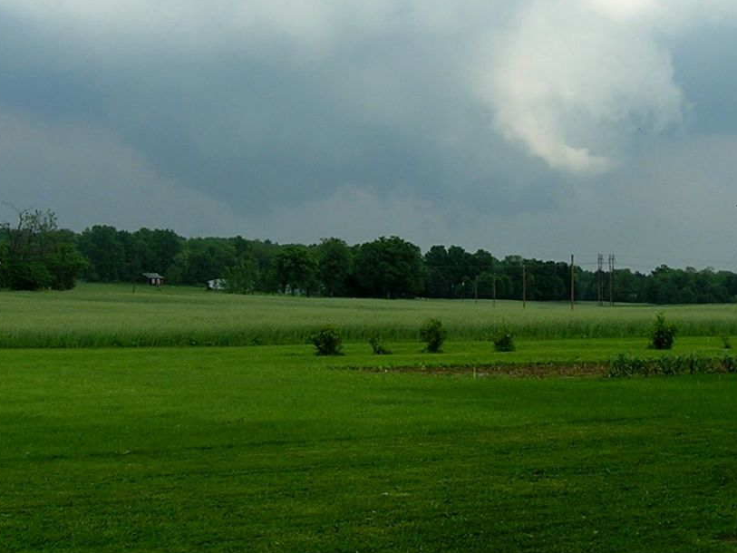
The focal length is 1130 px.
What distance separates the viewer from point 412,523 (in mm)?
11324

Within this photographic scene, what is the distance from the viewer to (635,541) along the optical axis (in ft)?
33.4

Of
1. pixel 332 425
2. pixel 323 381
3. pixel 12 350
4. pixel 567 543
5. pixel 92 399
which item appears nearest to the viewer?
pixel 567 543

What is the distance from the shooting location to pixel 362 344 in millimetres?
52782

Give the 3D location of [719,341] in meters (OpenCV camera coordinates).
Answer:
(17.14, 3.19, 54.40)

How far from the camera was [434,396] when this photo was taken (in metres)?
25.4

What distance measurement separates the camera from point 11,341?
53410mm

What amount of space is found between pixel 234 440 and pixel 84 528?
6.32 meters

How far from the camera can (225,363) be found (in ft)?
124

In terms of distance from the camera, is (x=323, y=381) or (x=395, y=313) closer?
(x=323, y=381)

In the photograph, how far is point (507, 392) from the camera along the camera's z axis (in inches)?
1032

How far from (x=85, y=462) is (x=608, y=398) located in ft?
41.0

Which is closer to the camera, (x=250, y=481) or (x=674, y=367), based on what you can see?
(x=250, y=481)

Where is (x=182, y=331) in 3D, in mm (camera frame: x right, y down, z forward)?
(-8758, 2562, 54686)

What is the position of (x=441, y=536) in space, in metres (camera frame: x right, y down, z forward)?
(0.69, 2.41, 10.70)

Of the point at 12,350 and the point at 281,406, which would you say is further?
the point at 12,350

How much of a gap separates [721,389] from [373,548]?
18.4 m

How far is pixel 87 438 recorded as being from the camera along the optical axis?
18598mm

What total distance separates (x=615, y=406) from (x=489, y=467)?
28.2 feet

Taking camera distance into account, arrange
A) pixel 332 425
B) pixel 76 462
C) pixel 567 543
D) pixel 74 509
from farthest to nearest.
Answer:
pixel 332 425
pixel 76 462
pixel 74 509
pixel 567 543

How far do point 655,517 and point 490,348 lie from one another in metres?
37.7

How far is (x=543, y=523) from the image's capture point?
11.1 meters

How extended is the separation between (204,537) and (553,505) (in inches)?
143
